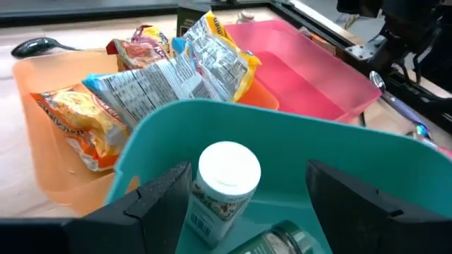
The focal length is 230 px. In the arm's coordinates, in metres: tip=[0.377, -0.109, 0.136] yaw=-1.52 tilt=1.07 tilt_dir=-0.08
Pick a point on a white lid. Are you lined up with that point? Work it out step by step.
White lid: pixel (228, 178)
Going straight down, the gripper lands at: (217, 224)
Gap right in the image: about 0.000 m
Gap up in the image: about 0.018 m
Image right, in the arm's axes = (cos(yaw), sin(yaw)) = (cos(-1.52), sin(-1.52)) = (0.051, -0.999)
Image up, in the arm's axes = (-sin(yaw), cos(yaw)) = (0.999, 0.051)
Move = gap right * image right + gap up * image up = 0.000 * (0.051, -0.999) + 0.018 * (0.999, 0.051) = (0.018, 0.001) m
New position = tip + move = (0.377, -0.109) + (0.018, 0.001) = (0.395, -0.108) m
Length of the move = sqrt(0.018^2 + 0.001^2) = 0.018 m
Lined up (within 0.02 m)? 0.018 < 0.02, so yes
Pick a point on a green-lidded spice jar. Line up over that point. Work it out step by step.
Green-lidded spice jar: pixel (283, 240)
Going straight down, the gripper lands at: (217, 224)
Gap right in the image: about 0.059 m
Gap up in the image: about -0.005 m
Image right, in the arm's axes = (cos(yaw), sin(yaw)) = (cos(-1.52), sin(-1.52)) = (0.051, -0.999)
Image up, in the arm's axes = (-sin(yaw), cos(yaw)) = (0.999, 0.051)
Move = gap right * image right + gap up * image up = 0.059 * (0.051, -0.999) + (-0.005) * (0.999, 0.051) = (-0.002, -0.059) m
New position = tip + move = (0.377, -0.109) + (-0.002, -0.059) = (0.375, -0.168) m
Length of the move = sqrt((-0.002)^2 + (-0.059)^2) = 0.059 m
Lined up before the move (within 0.02 m)? 0.059 >= 0.02, so no
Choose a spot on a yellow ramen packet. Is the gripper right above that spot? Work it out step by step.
Yellow ramen packet: pixel (82, 116)
Going straight down, the gripper lands at: (217, 224)
Gap right in the image: about -0.139 m
Gap up in the image: about 0.103 m
Image right, in the arm's axes = (cos(yaw), sin(yaw)) = (cos(-1.52), sin(-1.52)) = (0.051, -0.999)
Image up, in the arm's axes = (-sin(yaw), cos(yaw)) = (0.999, 0.051)
Move = gap right * image right + gap up * image up = -0.139 * (0.051, -0.999) + 0.103 * (0.999, 0.051) = (0.096, 0.144) m
New position = tip + move = (0.377, -0.109) + (0.096, 0.144) = (0.473, 0.035) m
Length of the move = sqrt(0.096^2 + 0.144^2) = 0.173 m
Lined up (within 0.02 m)? 0.173 >= 0.02, so no
